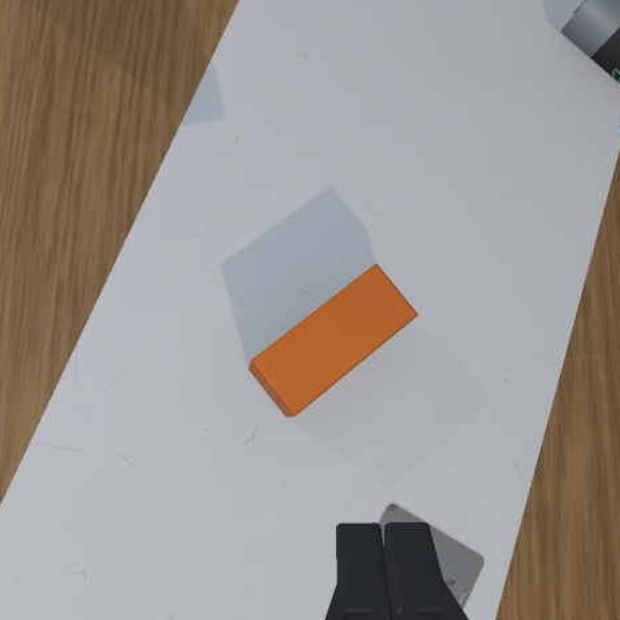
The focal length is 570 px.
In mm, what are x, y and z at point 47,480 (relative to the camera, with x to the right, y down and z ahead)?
(-115, 75, 254)

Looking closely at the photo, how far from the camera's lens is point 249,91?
0.995 ft

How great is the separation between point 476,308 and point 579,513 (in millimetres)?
114

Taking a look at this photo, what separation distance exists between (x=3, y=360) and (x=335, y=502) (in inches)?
6.50

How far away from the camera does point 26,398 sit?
0.260 m

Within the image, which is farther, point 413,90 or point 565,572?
point 413,90

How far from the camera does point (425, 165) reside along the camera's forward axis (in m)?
0.309

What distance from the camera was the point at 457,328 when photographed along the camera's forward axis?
29.3cm

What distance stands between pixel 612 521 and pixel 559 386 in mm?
71

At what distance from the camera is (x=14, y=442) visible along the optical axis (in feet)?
0.839

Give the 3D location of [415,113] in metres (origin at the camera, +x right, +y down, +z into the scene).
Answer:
(0.058, -0.108, 0.314)

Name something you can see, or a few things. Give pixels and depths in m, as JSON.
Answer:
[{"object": "block", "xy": [331, 342], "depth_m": 0.240}]

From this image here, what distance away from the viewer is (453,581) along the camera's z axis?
0.268m

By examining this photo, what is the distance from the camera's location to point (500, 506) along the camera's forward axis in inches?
10.96

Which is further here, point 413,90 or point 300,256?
point 413,90

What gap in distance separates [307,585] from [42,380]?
0.152 meters

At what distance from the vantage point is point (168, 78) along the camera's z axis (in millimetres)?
299
